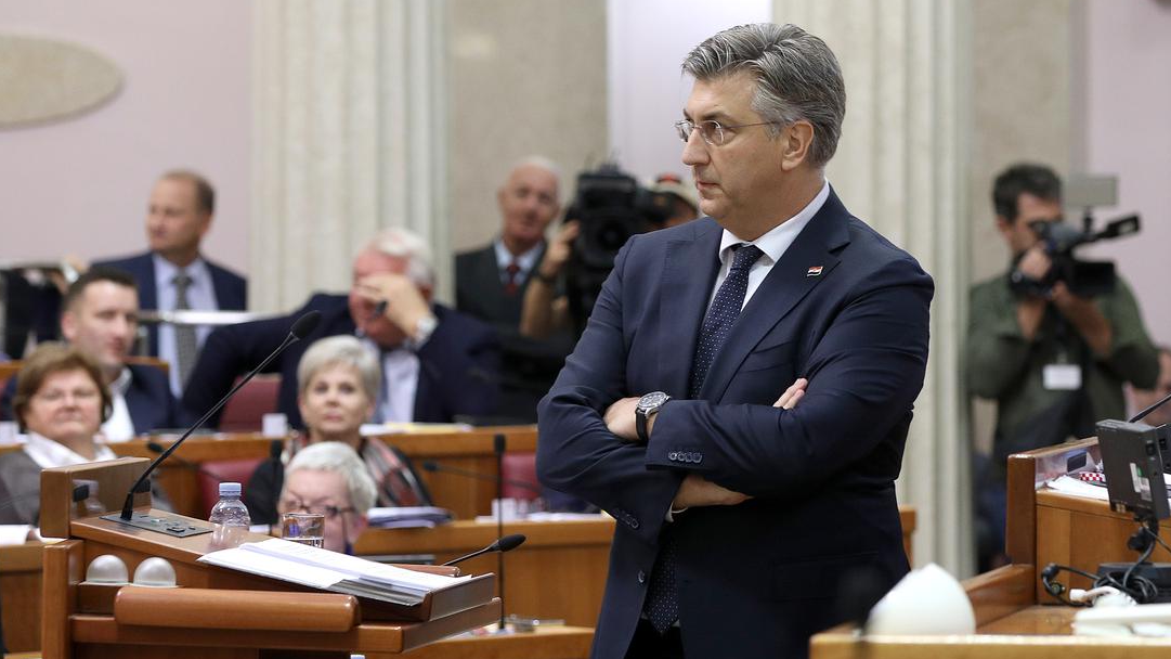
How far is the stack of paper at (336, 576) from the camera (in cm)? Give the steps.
Edge pixels: (201, 557), (471, 581)
Real span ≈ 34.8 cm
Apparent span = √((471 − 201)² + (581 − 557)²) = 271 px
Focal length ≈ 4340 px
Distance = focal length × real span / apparent span = 4340 × 34.8 / 271 = 557.3 cm
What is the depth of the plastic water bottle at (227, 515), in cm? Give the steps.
Edge pixels: (227, 481), (232, 548)
Real span ≈ 10.7 cm
Apparent span = √((232 − 227)² + (548 − 481)²) = 67 px
Distance = focal length × real span / apparent span = 4340 × 10.7 / 67 = 693.1 cm
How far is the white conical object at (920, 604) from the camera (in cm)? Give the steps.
Edge pixels: (869, 614), (975, 614)
Real span ≈ 11.2 cm
Apparent span = 975 − 869 = 106 px
Distance = focal length × real span / apparent span = 4340 × 11.2 / 106 = 458.6 cm
